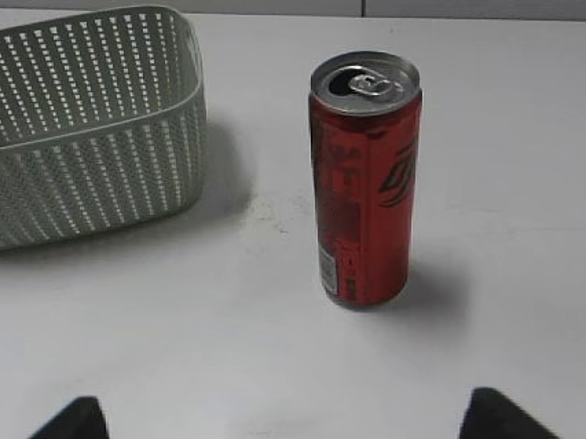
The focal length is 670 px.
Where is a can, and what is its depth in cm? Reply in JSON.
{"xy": [365, 180], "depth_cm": 32.3}
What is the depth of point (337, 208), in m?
0.342
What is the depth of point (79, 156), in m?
0.391
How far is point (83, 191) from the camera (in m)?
0.417
